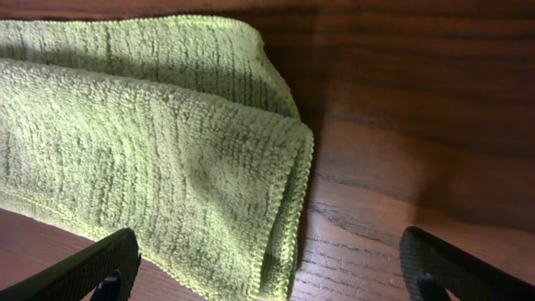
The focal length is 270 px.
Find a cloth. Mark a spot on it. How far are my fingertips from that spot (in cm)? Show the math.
Where the fingertips would meet: pixel (264, 248), depth ≈ 9.5 cm
Cloth: pixel (156, 138), depth ≈ 11.4 cm
Ahead = object depth − fingertip depth = 11.4 − 9.5 = 1.9 cm
Right of the fingertips ≈ -4.6 cm
Down from the fingertips ≈ -3.9 cm
Distance = √(ahead² + right² + down²) = √(1.9² + (-4.6)² + (-3.9)²) = 6.3 cm
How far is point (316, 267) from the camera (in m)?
0.122
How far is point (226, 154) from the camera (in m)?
0.096
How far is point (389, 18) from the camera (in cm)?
9.1
